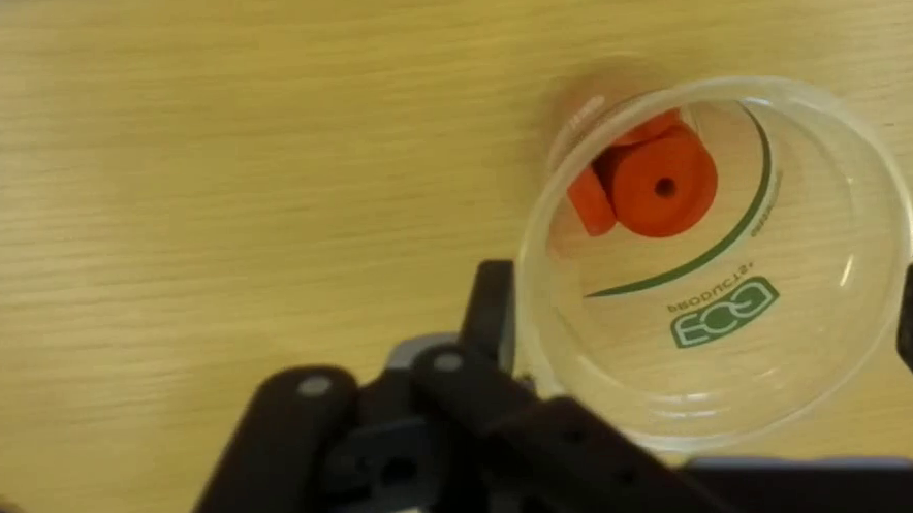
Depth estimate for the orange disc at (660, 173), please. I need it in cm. About 24.6 centimeters
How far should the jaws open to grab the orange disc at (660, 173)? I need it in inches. About 1.4 inches
